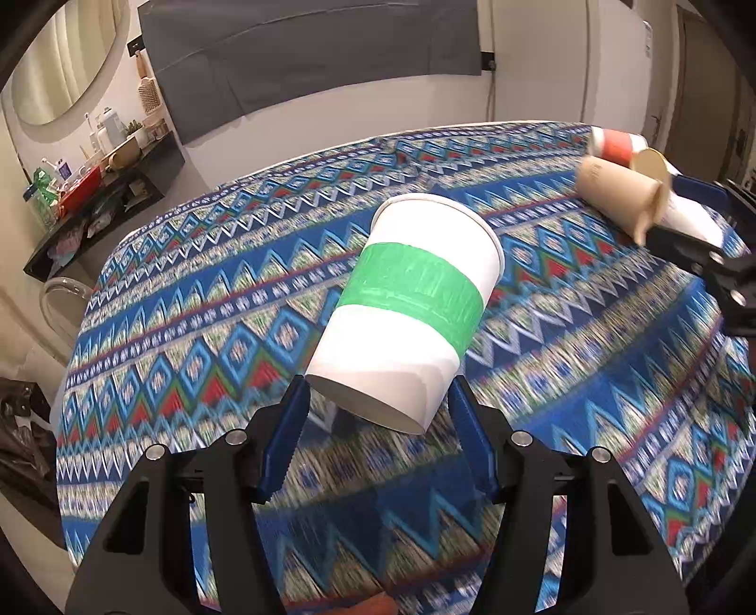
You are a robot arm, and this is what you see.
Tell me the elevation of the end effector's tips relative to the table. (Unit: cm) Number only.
1.8
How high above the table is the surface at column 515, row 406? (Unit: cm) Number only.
0.0
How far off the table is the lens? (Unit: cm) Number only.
14.1
